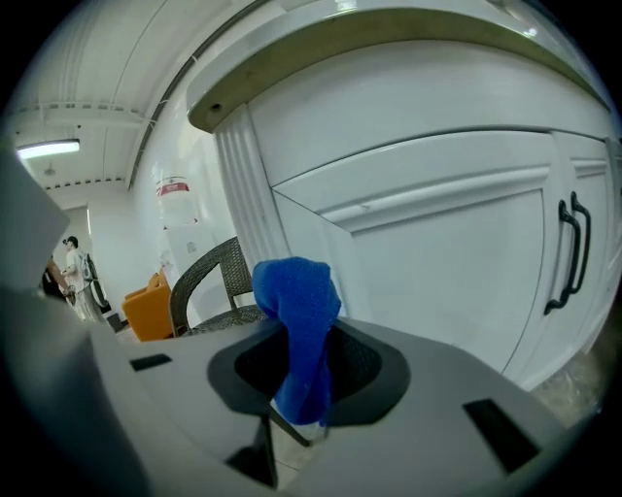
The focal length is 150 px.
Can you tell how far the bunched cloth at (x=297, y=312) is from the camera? Maybe 0.082 meters.
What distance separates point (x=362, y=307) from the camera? I'd estimate 0.113 meters.
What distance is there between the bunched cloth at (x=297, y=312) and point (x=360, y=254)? That's roughly 0.059 meters.
